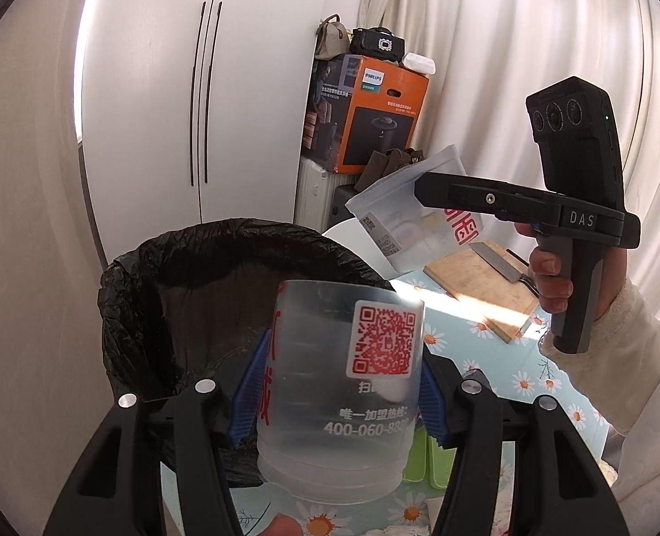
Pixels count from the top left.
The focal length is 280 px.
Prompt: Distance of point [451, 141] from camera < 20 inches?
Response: no

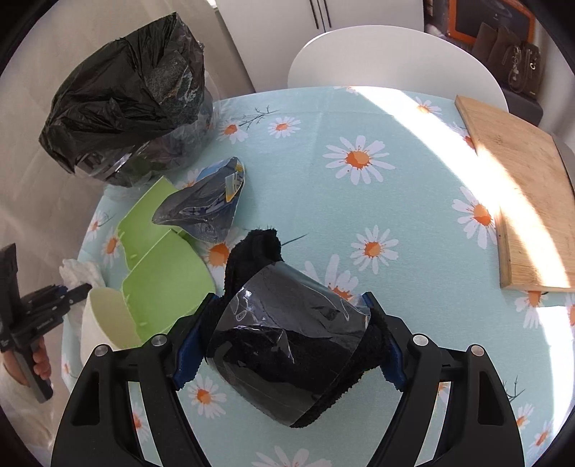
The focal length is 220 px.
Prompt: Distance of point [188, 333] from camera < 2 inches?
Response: no

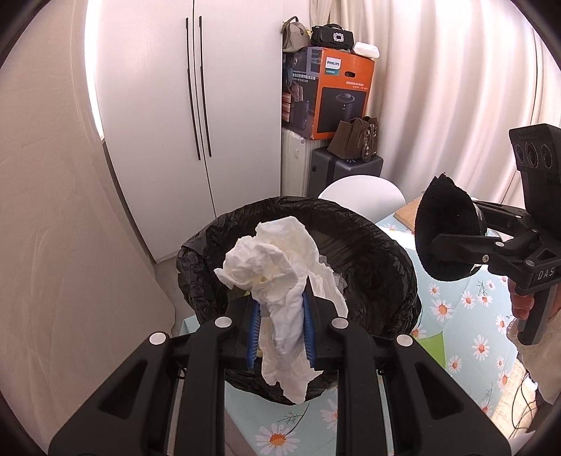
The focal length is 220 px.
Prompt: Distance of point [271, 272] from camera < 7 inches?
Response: yes

